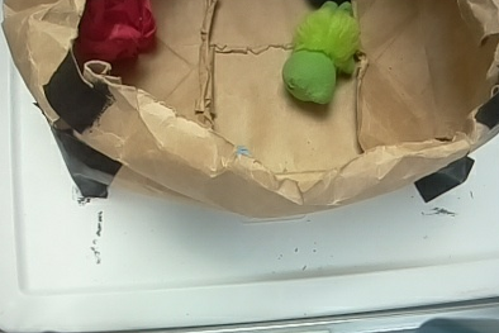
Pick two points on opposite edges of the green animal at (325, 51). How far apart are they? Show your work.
Physical size ~ 4.2 cm
Opposite edges: (294, 41), (353, 61)
Size in pixels = sqrt((353 - 294)**2 + (61 - 41)**2) = 62 px
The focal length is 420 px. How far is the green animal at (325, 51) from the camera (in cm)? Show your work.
Depth = focal length * physical size / size in pixels = 420 * 4.2 / 62 = 28.5 cm
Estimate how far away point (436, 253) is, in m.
0.28
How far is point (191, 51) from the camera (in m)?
0.30
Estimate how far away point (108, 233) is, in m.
0.29
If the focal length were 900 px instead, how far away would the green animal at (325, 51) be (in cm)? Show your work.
Depth = focal length * physical size / size in pixels = 900 * 4.2 / 62 = 61.0 cm
